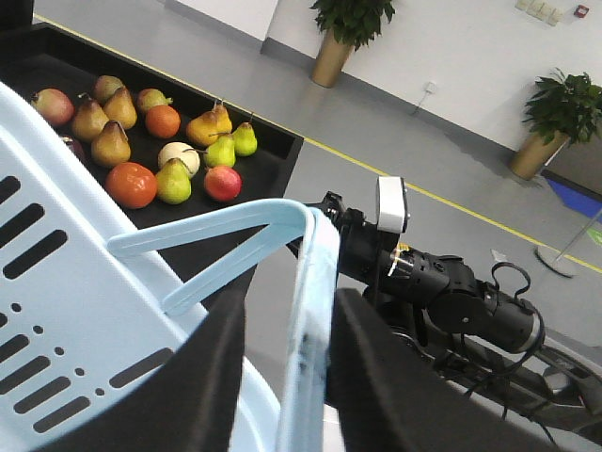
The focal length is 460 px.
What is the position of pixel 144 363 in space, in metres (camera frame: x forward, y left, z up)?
(0.259, 0.081, -0.087)

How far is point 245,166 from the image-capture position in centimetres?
114.6

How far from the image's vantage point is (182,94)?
120.6 centimetres

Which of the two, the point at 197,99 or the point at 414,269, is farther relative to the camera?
the point at 197,99

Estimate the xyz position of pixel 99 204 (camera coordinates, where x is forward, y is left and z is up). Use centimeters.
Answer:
(23.6, 9.7, 0.1)

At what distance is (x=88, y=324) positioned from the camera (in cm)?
25.3

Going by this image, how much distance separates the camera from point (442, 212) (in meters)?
3.360

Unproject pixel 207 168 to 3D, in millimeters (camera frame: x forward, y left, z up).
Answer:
(1030, 185, 85)

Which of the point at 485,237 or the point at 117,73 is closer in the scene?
the point at 117,73

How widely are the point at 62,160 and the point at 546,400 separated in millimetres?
579

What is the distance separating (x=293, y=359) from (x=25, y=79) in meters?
1.188

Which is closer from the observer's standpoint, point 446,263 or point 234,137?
point 446,263

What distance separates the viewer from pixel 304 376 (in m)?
0.107

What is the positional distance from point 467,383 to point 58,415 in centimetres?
44.4

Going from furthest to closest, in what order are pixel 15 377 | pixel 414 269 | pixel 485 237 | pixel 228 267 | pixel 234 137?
pixel 485 237 → pixel 234 137 → pixel 414 269 → pixel 15 377 → pixel 228 267

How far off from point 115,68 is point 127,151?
1.323 ft

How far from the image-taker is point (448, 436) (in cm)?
6.0

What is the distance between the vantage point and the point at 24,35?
1.119 meters

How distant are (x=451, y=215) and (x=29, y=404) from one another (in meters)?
3.376

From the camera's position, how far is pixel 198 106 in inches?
47.78

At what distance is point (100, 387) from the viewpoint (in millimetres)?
270

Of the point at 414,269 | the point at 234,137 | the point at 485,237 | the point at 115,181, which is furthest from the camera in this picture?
the point at 485,237

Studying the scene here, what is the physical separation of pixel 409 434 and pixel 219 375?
0.109ft
